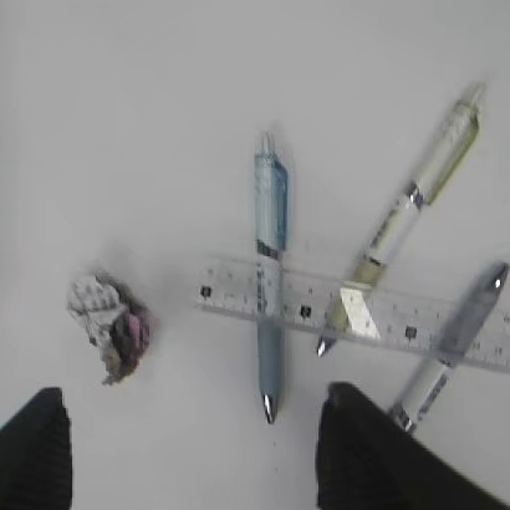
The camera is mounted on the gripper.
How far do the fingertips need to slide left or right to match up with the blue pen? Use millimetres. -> right 42 mm
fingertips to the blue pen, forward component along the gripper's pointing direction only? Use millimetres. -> about 174 mm
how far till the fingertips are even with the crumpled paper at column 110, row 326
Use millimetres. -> about 165 mm
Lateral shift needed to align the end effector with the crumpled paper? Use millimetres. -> left 37 mm
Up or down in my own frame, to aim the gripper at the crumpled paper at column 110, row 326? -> down
